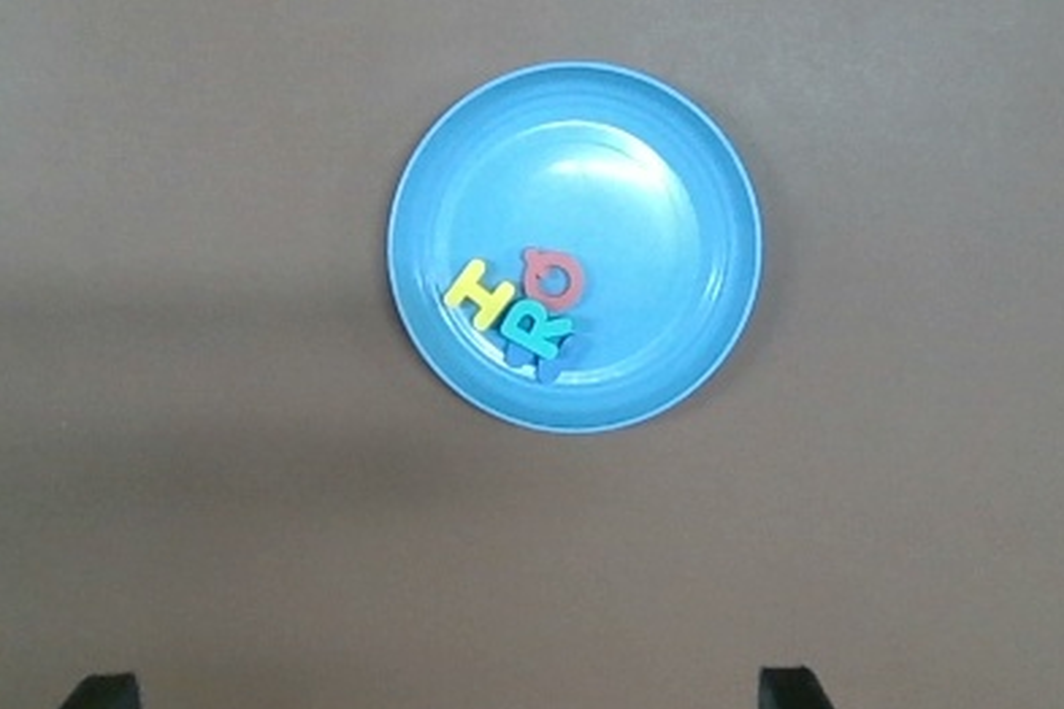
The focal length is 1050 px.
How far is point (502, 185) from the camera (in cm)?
57.0
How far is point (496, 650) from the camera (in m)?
0.613
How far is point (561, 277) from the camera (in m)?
0.573
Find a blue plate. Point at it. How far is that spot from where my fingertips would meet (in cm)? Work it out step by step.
Where the fingertips would meet: pixel (454, 686), depth: about 16.4 cm
Blue plate: pixel (575, 247), depth: about 57.3 cm
Ahead = object depth - fingertip depth = 57.3 - 16.4 = 40.9 cm
Right of the fingertips: about 3.9 cm
Down from the fingertips: about -9.1 cm
Distance = sqrt(ahead^2 + right^2 + down^2) = sqrt(40.9^2 + 3.9^2 + (-9.1)^2) = 42.1 cm
